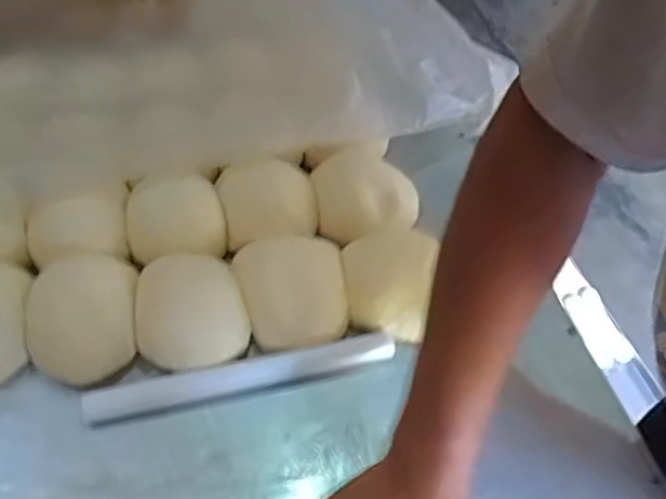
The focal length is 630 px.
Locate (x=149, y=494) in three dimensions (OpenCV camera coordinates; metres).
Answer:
(-0.133, 0.178, 0.448)

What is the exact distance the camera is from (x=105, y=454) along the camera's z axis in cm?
46.3

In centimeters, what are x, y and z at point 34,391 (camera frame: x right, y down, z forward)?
(-23.9, 11.4, 48.5)

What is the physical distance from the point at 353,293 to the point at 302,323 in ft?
0.167

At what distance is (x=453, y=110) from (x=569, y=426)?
351 mm

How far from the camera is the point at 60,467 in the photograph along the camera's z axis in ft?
1.488

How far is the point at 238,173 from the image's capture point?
24.08 inches

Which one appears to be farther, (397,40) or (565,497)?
(397,40)

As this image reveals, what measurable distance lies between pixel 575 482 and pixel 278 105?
527 mm

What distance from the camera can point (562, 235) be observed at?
40.3 cm

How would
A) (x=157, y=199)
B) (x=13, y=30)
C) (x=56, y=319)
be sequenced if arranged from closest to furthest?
1. (x=56, y=319)
2. (x=157, y=199)
3. (x=13, y=30)

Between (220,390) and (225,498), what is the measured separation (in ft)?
0.271

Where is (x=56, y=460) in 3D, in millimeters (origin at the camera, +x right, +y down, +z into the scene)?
(-206, 158, 456)

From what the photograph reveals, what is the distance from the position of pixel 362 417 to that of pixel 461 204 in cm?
19.4

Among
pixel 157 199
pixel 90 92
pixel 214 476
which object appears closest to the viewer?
pixel 214 476

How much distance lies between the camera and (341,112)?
632 millimetres

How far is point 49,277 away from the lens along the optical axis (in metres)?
0.517

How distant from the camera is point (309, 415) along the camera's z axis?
0.499m

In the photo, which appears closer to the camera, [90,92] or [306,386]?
[306,386]

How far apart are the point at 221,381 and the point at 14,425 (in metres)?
0.162

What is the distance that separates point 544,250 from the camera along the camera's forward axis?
0.404m

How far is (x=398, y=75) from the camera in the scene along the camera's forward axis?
0.691m

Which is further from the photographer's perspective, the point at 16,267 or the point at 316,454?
the point at 16,267
